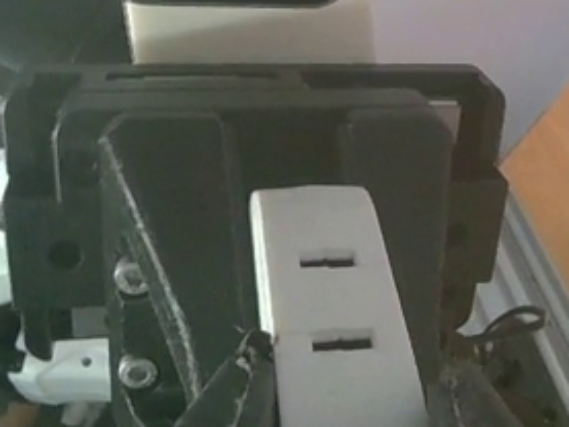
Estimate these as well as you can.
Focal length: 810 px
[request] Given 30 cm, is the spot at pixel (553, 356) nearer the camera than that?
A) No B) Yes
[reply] A
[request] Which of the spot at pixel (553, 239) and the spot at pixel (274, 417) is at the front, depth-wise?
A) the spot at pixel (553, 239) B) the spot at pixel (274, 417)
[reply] B
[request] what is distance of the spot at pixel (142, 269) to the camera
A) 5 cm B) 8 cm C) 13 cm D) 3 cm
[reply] C
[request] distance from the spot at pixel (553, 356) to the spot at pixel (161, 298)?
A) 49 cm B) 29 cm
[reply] A
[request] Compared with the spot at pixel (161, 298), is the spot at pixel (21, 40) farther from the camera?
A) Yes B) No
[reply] A
